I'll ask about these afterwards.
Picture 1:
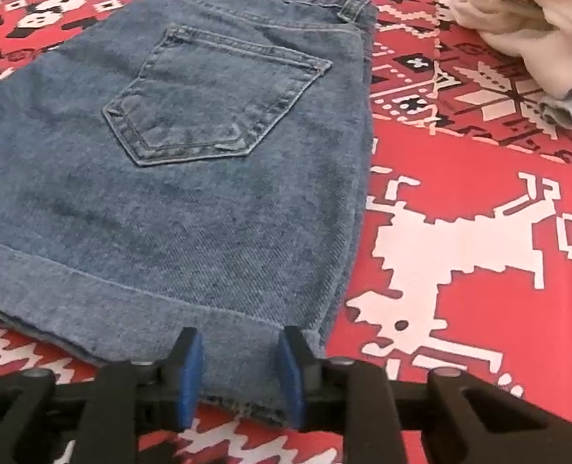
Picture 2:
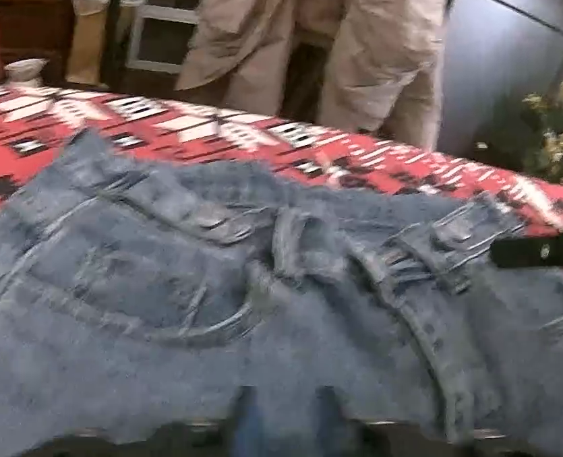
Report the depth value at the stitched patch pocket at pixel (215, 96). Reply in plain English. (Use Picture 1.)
Maybe 27.5 centimetres.

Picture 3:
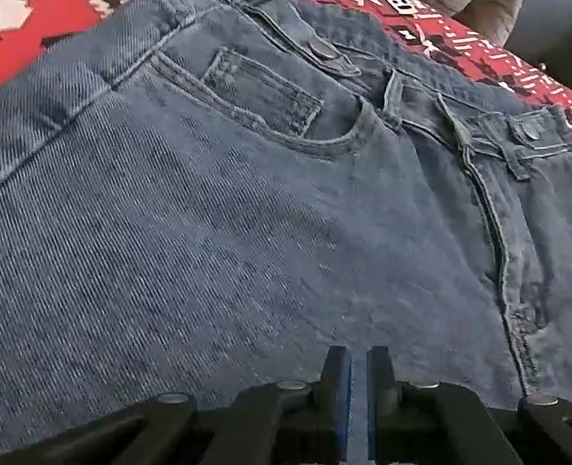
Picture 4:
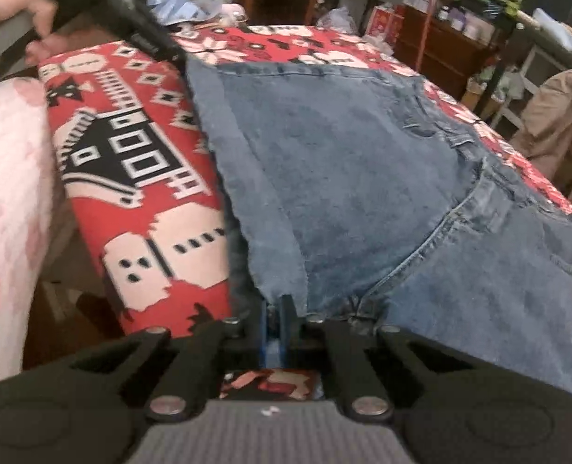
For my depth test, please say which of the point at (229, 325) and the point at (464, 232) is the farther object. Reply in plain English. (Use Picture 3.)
It's the point at (464, 232).

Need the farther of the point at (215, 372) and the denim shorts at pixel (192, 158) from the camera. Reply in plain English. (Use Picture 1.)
The denim shorts at pixel (192, 158) lies farther out.

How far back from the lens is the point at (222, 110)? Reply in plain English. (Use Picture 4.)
I'd say 27.4 centimetres.

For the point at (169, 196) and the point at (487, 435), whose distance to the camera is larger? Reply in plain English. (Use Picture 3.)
That's the point at (169, 196).

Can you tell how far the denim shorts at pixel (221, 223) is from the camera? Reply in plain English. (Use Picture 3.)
Roughly 19.7 centimetres from the viewpoint.

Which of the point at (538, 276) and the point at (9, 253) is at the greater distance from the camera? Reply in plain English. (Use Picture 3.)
The point at (538, 276) is further away.

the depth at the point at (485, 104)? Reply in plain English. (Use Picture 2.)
Looks like 158.7 centimetres.

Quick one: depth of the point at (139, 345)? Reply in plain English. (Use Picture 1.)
The camera is 15.9 centimetres from the point at (139, 345).

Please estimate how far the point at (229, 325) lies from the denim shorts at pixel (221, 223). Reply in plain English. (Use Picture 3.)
About 4.0 centimetres apart.

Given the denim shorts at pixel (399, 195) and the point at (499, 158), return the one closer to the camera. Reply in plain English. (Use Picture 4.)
The denim shorts at pixel (399, 195) is nearer the lens.

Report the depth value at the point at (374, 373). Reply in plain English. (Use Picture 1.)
9.1 centimetres from the camera.

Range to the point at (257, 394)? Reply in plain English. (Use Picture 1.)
Estimated at 14.5 centimetres.

